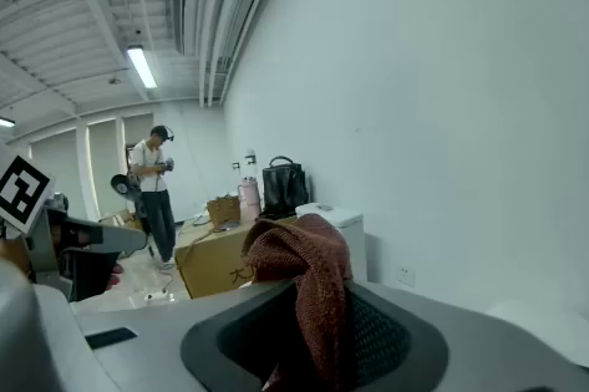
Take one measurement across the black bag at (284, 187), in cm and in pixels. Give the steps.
Physical size ≈ 24.9 cm
Edges: (264, 186), (307, 189)
Size in the image = √((307 - 264)² + (189 - 186)²) = 43 px
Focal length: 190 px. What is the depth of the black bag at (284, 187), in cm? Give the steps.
Distance = focal length × physical size / size in the image = 190 × 24.9 / 43 = 110.0 cm
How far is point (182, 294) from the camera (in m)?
1.40
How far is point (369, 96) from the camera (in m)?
0.70
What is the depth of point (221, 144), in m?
3.72
